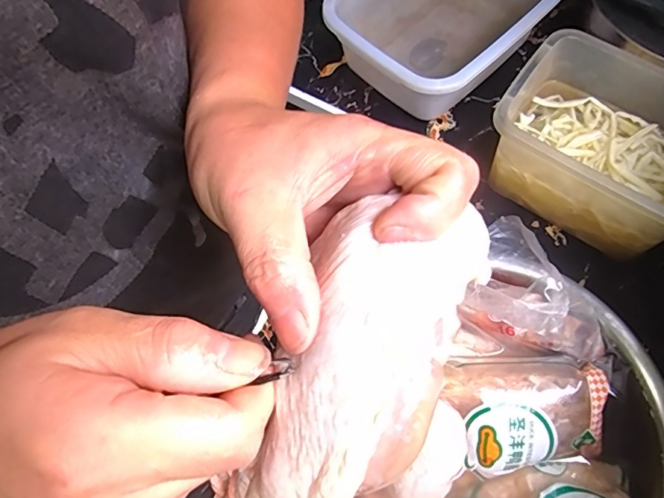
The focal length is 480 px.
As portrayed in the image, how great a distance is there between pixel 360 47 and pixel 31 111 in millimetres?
503

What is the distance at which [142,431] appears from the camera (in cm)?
13.7

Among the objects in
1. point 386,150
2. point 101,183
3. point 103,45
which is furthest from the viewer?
point 101,183

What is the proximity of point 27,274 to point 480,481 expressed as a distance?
393 millimetres

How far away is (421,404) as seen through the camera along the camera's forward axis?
5.86 inches

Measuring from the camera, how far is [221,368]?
0.154 m

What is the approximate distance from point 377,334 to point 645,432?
1.331 feet

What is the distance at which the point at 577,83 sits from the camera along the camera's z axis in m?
0.572

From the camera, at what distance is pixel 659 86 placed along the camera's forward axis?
0.499 m

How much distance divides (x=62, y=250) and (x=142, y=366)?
11.2 centimetres

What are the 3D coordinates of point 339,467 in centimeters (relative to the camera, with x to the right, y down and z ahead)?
(0.3, 6.6, 14.8)

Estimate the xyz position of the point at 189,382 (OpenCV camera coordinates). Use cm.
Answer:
(-4.3, 4.1, 15.1)

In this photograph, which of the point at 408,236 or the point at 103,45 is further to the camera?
the point at 103,45

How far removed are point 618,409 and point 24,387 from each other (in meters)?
0.461

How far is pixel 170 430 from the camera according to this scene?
0.459 feet

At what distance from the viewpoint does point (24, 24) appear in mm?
183

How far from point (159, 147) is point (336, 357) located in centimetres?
17.5

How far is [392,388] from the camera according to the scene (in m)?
0.147

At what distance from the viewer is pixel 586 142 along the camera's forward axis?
55.6 cm

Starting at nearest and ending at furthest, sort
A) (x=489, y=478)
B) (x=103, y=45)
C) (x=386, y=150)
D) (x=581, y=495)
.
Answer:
(x=386, y=150) → (x=103, y=45) → (x=581, y=495) → (x=489, y=478)

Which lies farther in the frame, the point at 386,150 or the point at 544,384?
the point at 544,384

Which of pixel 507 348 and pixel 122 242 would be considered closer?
pixel 122 242

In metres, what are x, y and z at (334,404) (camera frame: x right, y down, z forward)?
(0.001, 0.048, 0.150)
